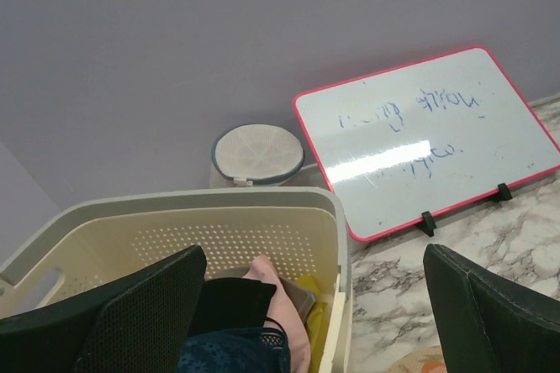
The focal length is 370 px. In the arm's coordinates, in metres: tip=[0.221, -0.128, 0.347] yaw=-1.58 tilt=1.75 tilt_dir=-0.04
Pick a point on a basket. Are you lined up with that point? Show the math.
Basket: pixel (114, 234)
Spot straight below the gripper: below the picture
Offset right in the picture ≈ -0.310 m
Offset up in the picture ≈ 0.247 m
Picture right, in the arm's axes = (cos(yaw), sin(yaw)) = (cos(-1.58), sin(-1.58)) = (-0.009, -1.000)
Picture up, in the arm's axes = (-sin(yaw), cos(yaw)) = (1.000, -0.009)
Move = offset right * picture right + offset up * picture up = -0.310 * (-0.009, -1.000) + 0.247 * (1.000, -0.009) = (0.250, 0.308) m
Target = tip + move = (0.221, -0.128) + (0.250, 0.308) = (0.471, 0.180) m
Distance to move = sqrt(0.250^2 + 0.308^2) = 0.397 m
Lined up (within 0.02 m)? 0.397 >= 0.02, so no
